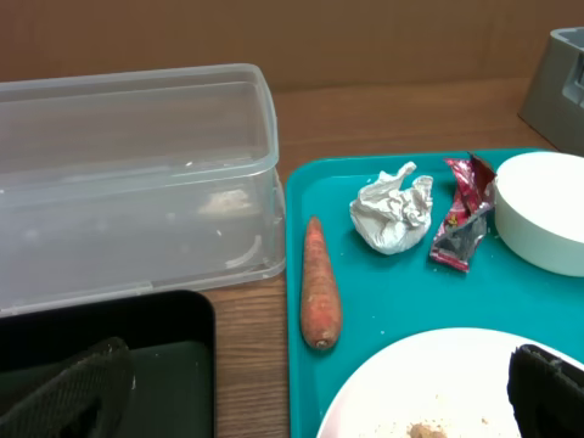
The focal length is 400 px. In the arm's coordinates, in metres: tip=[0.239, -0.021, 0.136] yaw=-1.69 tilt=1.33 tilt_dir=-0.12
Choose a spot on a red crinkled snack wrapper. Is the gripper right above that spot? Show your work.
Red crinkled snack wrapper: at (462, 229)
Going straight down, the gripper lands: below the picture
Error right in the picture ≈ 0.105 m
Error up in the picture ≈ 0.171 m
Picture right, in the arm's axes = (cos(yaw), sin(yaw)) = (cos(-1.69), sin(-1.69)) = (-0.119, -0.993)
Picture up, in the arm's axes = (-sin(yaw), cos(yaw)) = (0.993, -0.119)
Move = error right · picture right + error up · picture up = 0.105 · (-0.119, -0.993) + 0.171 · (0.993, -0.119) = (0.157, -0.125) m
Target = tip + move = (0.239, -0.021) + (0.157, -0.125) = (0.396, -0.146) m
Length of the move = √(0.157² + (-0.125)²) = 0.201 m
Lined up (within 0.02 m)? 0.201 ≥ 0.02, so no
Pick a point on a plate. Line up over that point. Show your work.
Plate: at (431, 383)
Going straight down, the gripper lands: below the picture
Error right in the picture ≈ 0.066 m
Error up in the picture ≈ 0.065 m
Picture right, in the arm's axes = (cos(yaw), sin(yaw)) = (cos(-1.69), sin(-1.69)) = (-0.119, -0.993)
Picture up, in the arm's axes = (-sin(yaw), cos(yaw)) = (0.993, -0.119)
Move = error right · picture right + error up · picture up = 0.066 · (-0.119, -0.993) + 0.065 · (0.993, -0.119) = (0.057, -0.073) m
Target = tip + move = (0.239, -0.021) + (0.057, -0.073) = (0.296, -0.094) m
Length of the move = √(0.057² + (-0.073)²) = 0.093 m
Lined up before moving (within 0.02 m)? 0.093 ≥ 0.02, so no
